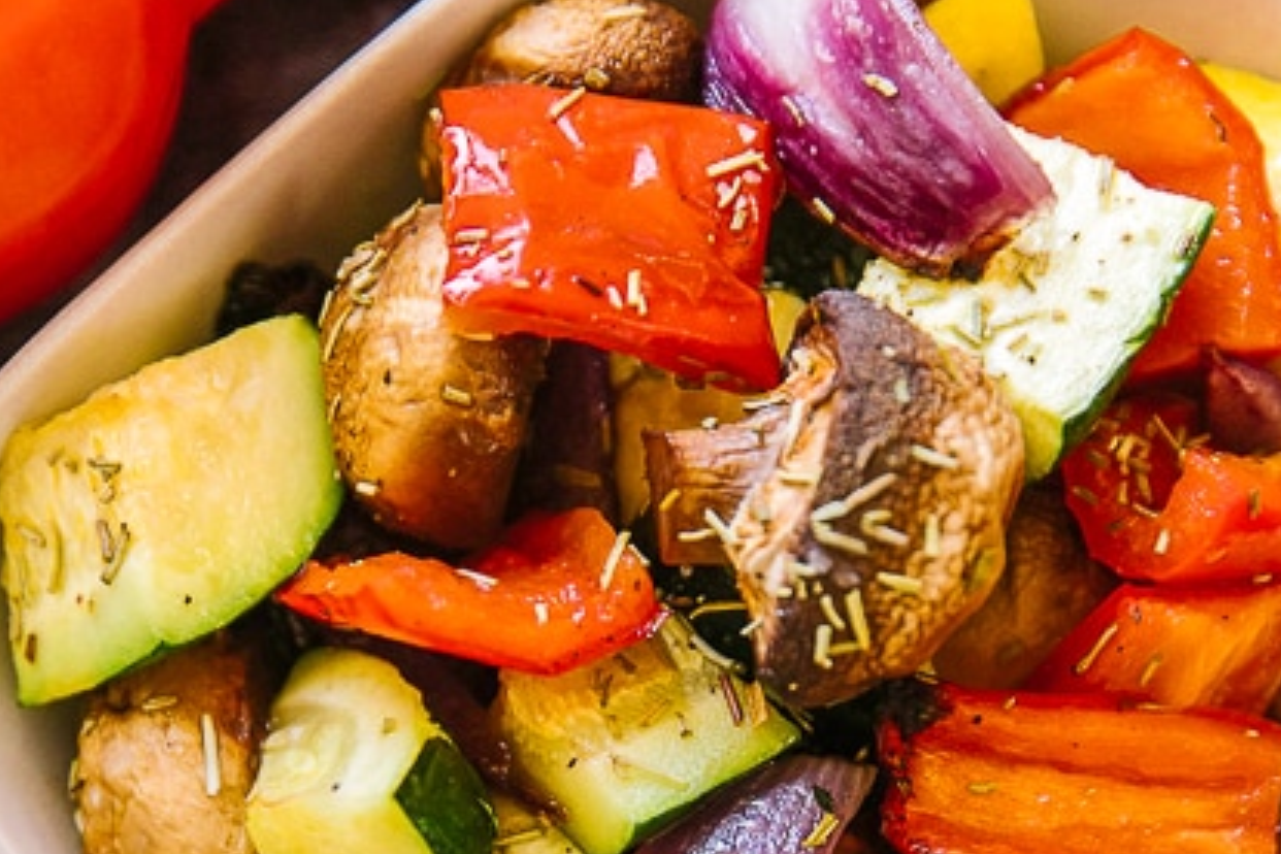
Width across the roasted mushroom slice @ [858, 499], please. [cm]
Somewhere near 3.5 cm.
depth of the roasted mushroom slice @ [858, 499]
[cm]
Depth: 32.3 cm.
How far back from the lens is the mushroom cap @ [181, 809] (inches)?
About 13.7 in.
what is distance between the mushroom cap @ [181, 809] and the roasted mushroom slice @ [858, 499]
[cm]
Roughly 7.0 cm.
